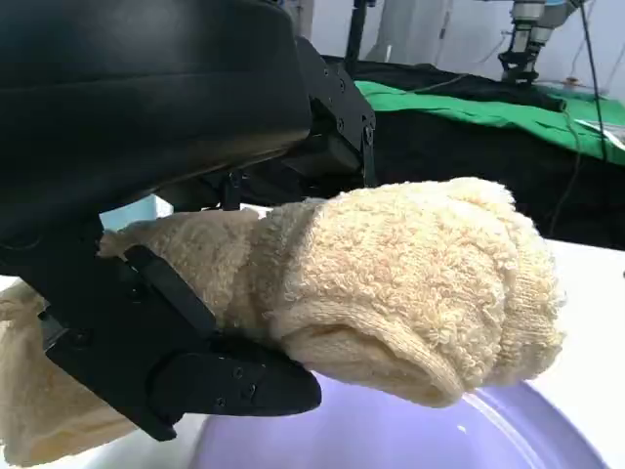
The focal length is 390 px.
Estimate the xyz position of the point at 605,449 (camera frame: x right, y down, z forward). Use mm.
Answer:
(164, 123, 217)

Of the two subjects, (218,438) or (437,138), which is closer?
(218,438)

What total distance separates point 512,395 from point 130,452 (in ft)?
0.689

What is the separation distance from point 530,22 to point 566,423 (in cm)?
127.4

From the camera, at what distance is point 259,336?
97mm

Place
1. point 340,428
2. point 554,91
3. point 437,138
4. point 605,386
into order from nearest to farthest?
point 340,428
point 605,386
point 437,138
point 554,91

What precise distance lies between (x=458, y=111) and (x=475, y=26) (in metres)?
1.232

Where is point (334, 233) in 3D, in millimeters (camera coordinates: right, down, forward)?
(4, -1, 94)

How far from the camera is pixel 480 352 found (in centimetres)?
8.9

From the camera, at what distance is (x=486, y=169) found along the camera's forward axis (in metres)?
0.710

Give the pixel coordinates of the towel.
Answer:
(410, 283)

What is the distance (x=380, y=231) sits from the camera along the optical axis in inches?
3.68

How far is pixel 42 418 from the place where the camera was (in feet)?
0.304

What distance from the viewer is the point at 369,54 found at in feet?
5.835

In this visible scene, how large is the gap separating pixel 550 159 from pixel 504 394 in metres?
0.600

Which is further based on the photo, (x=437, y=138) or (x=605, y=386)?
(x=437, y=138)

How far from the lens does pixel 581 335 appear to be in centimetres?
30.7

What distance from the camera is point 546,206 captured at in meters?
0.706
